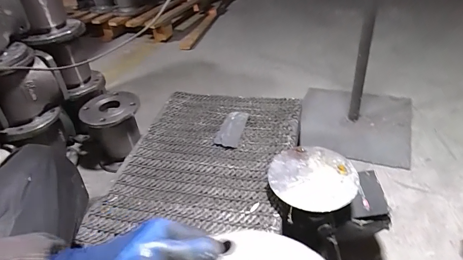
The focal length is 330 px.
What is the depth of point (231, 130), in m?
0.835
